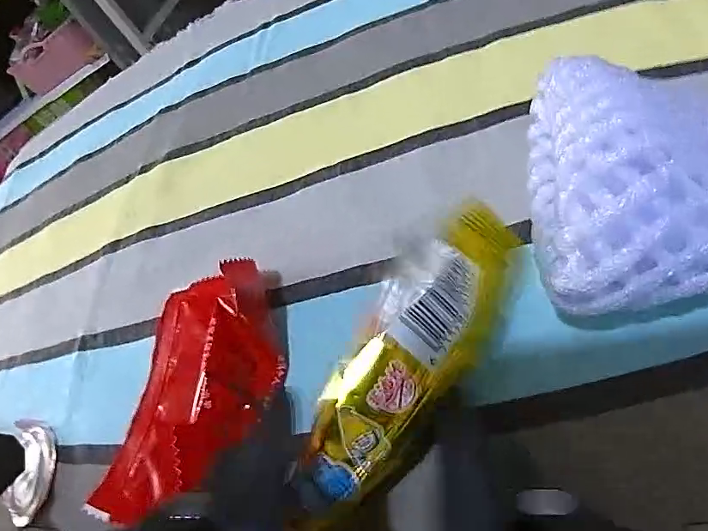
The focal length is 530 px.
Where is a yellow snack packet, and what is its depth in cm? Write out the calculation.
Pixel: (444, 294)
Edge pixels: (347, 358), (429, 406)
Span in pixels = √((429 − 347)² + (406 − 358)²) = 95 px
Actual span ≈ 2.1 cm
Depth = focal length × actual span ÷ span in pixels = 530 × 2.1 ÷ 95 = 11.7 cm
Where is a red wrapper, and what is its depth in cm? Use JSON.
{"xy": [215, 360], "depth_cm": 14.5}
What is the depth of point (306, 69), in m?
0.248
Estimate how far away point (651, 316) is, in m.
0.114
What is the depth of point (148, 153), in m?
0.274
